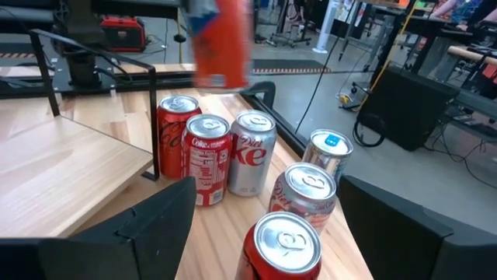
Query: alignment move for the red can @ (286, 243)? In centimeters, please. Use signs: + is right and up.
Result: 2.1, -8.8
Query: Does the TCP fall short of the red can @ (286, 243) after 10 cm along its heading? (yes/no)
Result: No.
